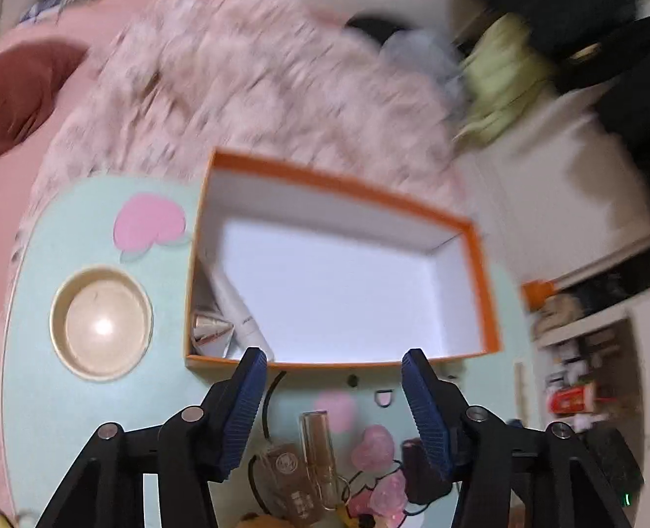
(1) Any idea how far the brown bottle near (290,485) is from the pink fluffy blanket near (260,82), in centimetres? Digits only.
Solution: 54
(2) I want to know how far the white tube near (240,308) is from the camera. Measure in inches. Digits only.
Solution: 8
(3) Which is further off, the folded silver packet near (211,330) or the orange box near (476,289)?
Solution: orange box
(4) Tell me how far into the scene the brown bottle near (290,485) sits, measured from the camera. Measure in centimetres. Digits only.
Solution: 14
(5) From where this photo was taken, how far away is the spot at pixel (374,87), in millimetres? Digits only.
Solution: 804
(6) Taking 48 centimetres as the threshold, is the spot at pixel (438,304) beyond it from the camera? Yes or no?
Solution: no
